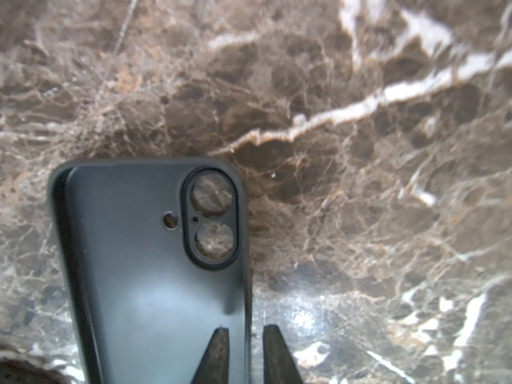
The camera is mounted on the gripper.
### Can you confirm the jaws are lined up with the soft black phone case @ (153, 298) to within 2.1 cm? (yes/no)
no

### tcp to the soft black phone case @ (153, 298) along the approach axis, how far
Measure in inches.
0.7

